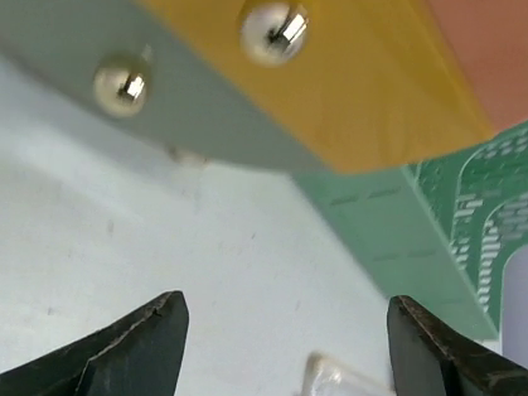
**Question for the scene: gripper goes 4 centimetres ahead in its facing direction — is the yellow drawer seen at column 287, row 43 still beyond it? (yes/no)**
Yes.

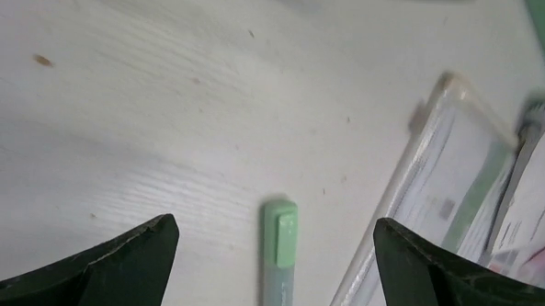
**Question for the scene: gripper goes 1.5 centimetres ahead in its facing direction — is the lone highlighter seen at column 280, row 273 still beyond it? (yes/no)**
Yes.

